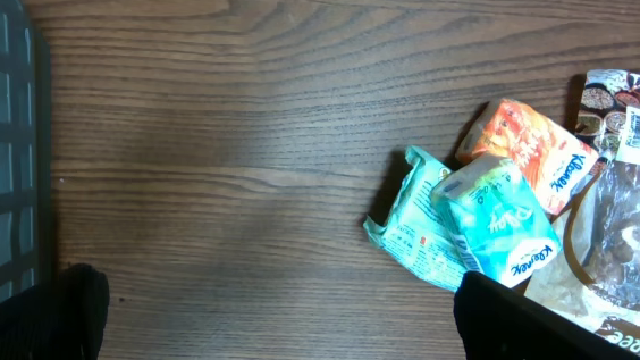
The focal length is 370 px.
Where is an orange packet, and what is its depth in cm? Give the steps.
Position in the image: (515, 133)
Edges: (476, 121), (575, 184)
Size in the image = √((575 - 476)² + (184 - 121)²) = 117 px
True size ≈ 7.9 cm
Distance = focal length · true size / size in the image = 370 · 7.9 / 117 = 25.0 cm
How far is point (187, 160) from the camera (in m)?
0.266
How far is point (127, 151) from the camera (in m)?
0.264
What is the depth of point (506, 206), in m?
0.220
